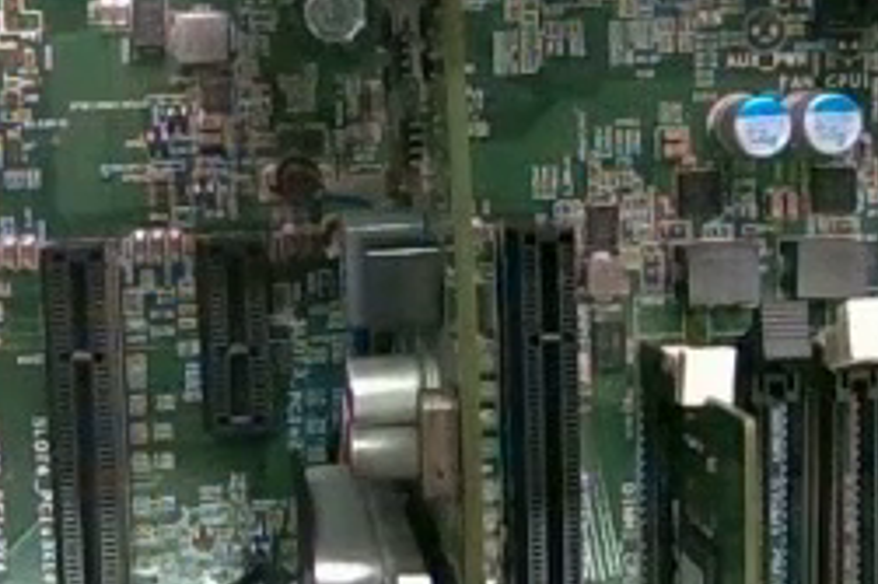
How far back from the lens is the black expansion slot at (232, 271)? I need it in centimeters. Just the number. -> 18.6
